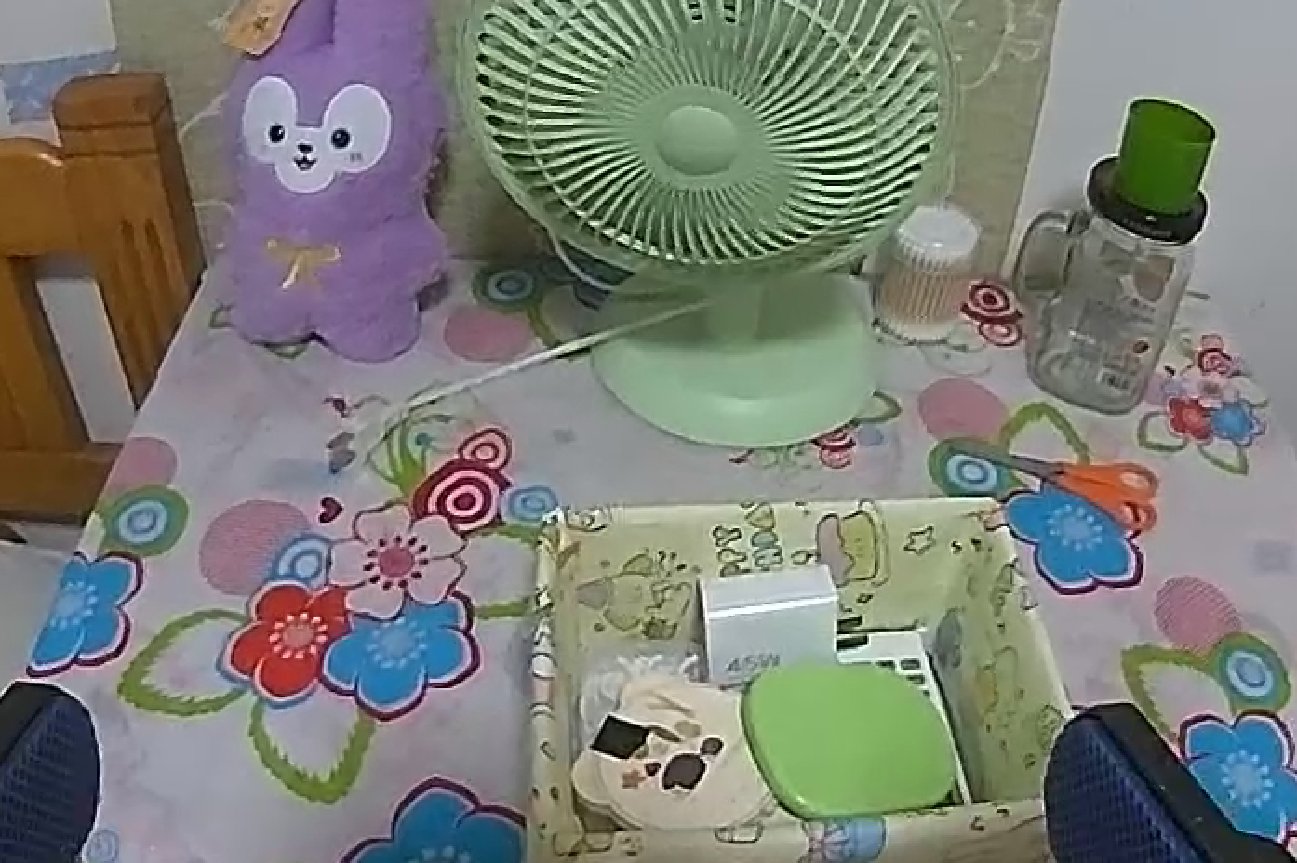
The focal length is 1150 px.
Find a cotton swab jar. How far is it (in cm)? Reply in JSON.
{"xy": [927, 272], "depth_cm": 67.4}
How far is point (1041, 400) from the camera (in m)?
0.660
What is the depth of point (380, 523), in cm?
59.1
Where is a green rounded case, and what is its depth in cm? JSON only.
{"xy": [849, 743], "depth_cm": 42.7}
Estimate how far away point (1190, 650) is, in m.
0.512
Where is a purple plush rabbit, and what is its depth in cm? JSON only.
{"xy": [335, 185], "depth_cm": 63.4}
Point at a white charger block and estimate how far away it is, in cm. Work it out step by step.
Pixel: (765, 622)
Opposite edges: (702, 632), (839, 615)
Apparent span = sqrt((839 - 702)^2 + (632 - 615)^2) = 138 px
True span ≈ 5.8 cm
Distance from the camera = focal length * true span / apparent span = 1150 * 5.8 / 138 = 48.3 cm
